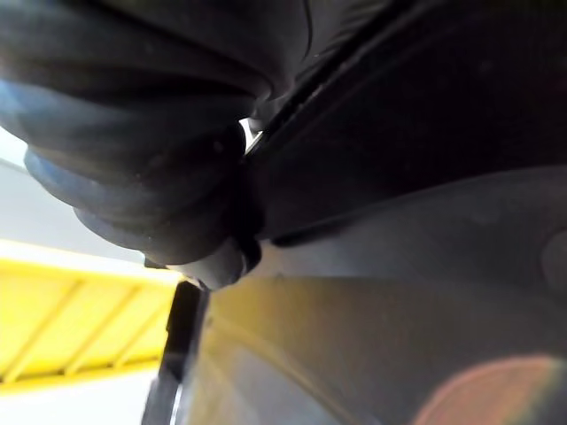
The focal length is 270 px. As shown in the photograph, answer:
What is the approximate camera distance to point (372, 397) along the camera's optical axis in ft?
0.250

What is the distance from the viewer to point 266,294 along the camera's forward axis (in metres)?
0.114

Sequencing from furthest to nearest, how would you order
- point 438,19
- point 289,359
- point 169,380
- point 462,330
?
1. point 169,380
2. point 289,359
3. point 462,330
4. point 438,19

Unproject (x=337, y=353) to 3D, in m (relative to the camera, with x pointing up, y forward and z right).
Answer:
(-0.042, 0.086, 0.020)

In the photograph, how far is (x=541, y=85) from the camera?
0.040m

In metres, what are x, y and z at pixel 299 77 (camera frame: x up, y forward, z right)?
(0.037, 0.068, 0.006)

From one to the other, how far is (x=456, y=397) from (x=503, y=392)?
11mm

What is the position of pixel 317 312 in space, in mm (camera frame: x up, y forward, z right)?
(-31, 93, 15)

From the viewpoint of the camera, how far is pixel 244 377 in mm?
121

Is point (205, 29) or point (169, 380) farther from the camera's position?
point (169, 380)

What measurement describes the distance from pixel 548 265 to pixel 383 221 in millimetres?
35

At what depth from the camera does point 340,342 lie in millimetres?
86

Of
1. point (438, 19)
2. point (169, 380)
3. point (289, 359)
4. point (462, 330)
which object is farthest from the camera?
point (169, 380)

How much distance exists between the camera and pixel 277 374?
0.340 ft

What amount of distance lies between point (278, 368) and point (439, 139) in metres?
0.094

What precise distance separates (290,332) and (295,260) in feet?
0.091

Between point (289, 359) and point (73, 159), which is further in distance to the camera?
point (289, 359)

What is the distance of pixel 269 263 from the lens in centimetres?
11.0

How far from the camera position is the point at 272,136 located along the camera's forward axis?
0.267ft

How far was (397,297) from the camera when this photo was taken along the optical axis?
0.073 meters

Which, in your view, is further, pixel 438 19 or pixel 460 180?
pixel 460 180

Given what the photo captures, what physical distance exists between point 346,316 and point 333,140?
5.4 centimetres
